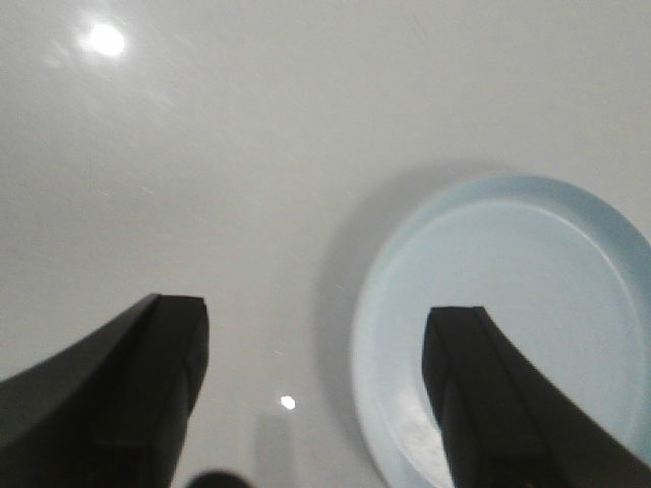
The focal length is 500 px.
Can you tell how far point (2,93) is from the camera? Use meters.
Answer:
0.228 m
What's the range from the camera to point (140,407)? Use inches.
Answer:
3.1 in
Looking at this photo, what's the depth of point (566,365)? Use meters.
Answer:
0.267 m
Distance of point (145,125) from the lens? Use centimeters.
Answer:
24.0 cm
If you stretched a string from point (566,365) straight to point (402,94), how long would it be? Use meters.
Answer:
0.168 m
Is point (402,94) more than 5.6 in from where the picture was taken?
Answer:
yep
